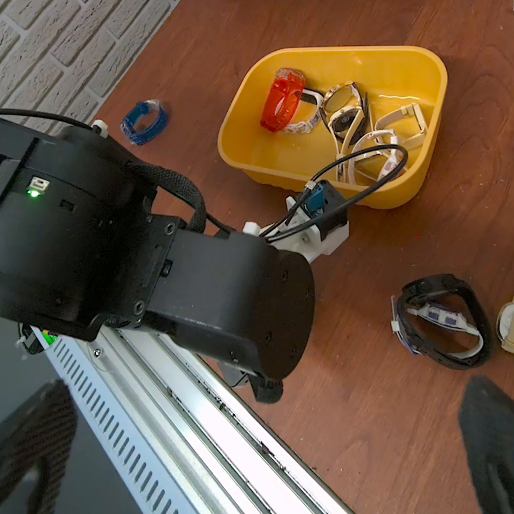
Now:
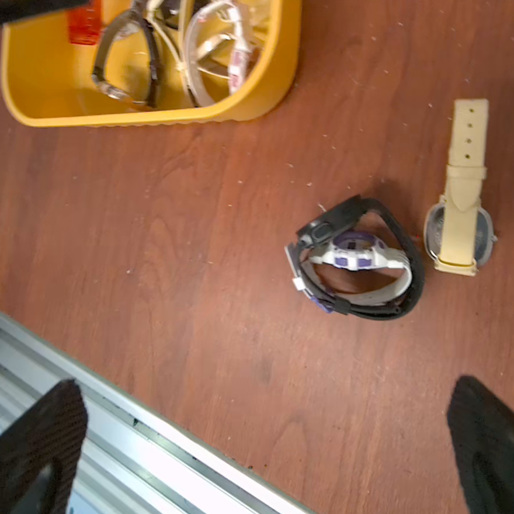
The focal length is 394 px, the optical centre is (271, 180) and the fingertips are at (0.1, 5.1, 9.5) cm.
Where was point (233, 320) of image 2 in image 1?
[330, 347]
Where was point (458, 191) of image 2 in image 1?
out of view
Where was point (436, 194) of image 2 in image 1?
[510, 296]
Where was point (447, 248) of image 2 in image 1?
[513, 330]
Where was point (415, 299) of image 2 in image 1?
[484, 361]
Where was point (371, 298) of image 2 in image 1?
[448, 353]
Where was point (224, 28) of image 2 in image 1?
[380, 147]
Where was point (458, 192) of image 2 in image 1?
out of view
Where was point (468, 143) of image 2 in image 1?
out of view
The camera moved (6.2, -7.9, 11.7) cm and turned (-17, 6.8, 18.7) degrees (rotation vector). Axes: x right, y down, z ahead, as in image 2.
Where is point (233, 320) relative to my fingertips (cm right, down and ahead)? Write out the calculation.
Match in image 1: (330, 347)
Lens distortion: small
Without the rotation = (330, 347) rotated by (17, -6.8, -18.7) degrees = (309, 204)
Shift in y = 204 − 320 = -116 px
Pixels from centre = 204 − 180 = 24 px
Depth = (focal length × move down − pixels from centre × move ahead) ÷ shift = (394 × (-7.9) − 24 × 11.7) ÷ (-116) = (-3112.6 − 280.8) ÷ (-116) = -3393.4 ÷ (-116) = 29.3 cm
Right of the camera ≈ -2.8 cm
Down from the camera ≈ 9.7 cm
Offset = (right, down, depth) − fingertips = (-2.8, 9.7, 29.3) − (0.1, 5.1, 9.5) = (-2.9, 4.6, 19.8) cm
If I closed now, would that point be between the fingertips? no
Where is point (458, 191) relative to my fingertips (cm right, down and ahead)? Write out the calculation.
Match in image 1: out of view, so can't triangulate
Depth ≈ 19.1 cm
Right of the camera = (x − centre x) × depth ÷ focal length = (458 − 271) × 19.1 ÷ 394 = 9.1 cm
Down from the camera = (y − centre y) × depth ÷ focal length = (191 − 180) × 19.1 ÷ 394 = 0.5 cm
Offset = (right, down, depth) − fingertips = (9.1, 0.5, 19.1) − (0.1, 5.1, 9.5) = (9.0, -4.6, 9.6) cm
If I closed now, would that point be between the fingertips? no
